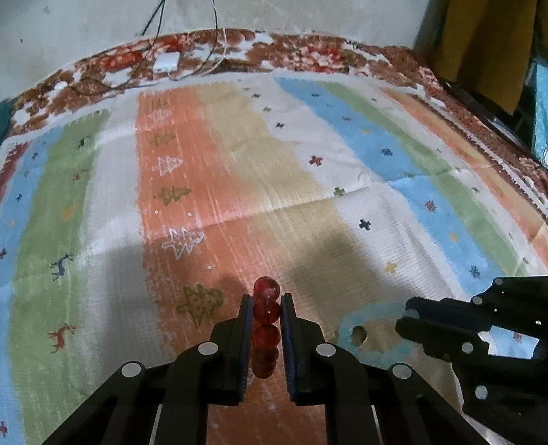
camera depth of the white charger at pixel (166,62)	21.9 inches.
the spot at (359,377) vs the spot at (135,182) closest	The spot at (359,377).
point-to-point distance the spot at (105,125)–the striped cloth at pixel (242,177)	11.9 inches.
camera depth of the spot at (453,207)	12.9 inches.
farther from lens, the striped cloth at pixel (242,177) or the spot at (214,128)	The spot at (214,128).
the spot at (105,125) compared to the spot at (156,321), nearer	The spot at (156,321).
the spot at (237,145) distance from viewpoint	13.6 inches.
